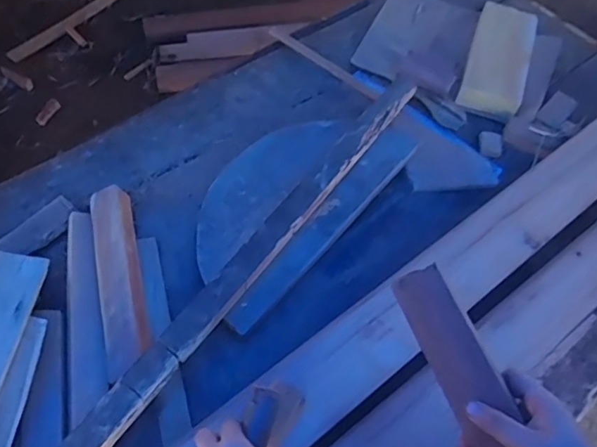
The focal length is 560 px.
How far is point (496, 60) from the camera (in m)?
1.01
